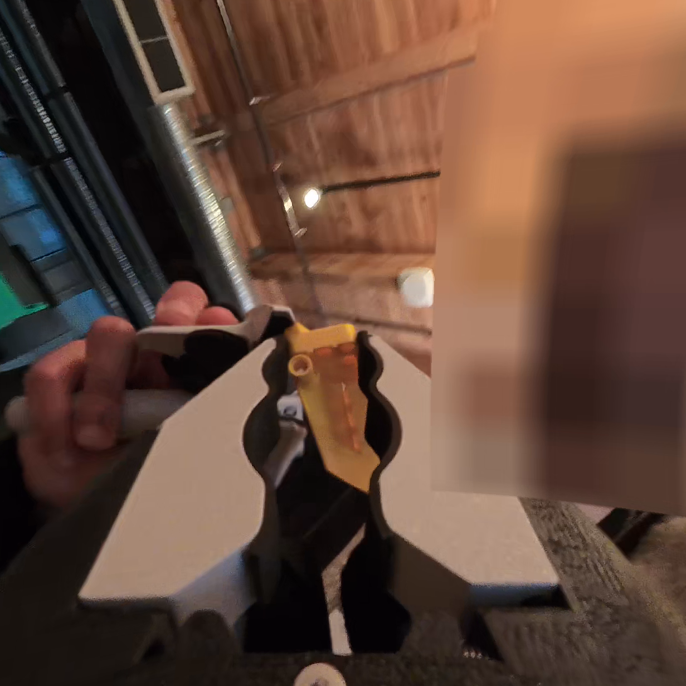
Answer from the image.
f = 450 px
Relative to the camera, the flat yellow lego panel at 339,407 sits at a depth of 0.14 m.
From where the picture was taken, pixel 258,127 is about 3.06 m away.
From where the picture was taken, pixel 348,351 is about 0.15 m away.
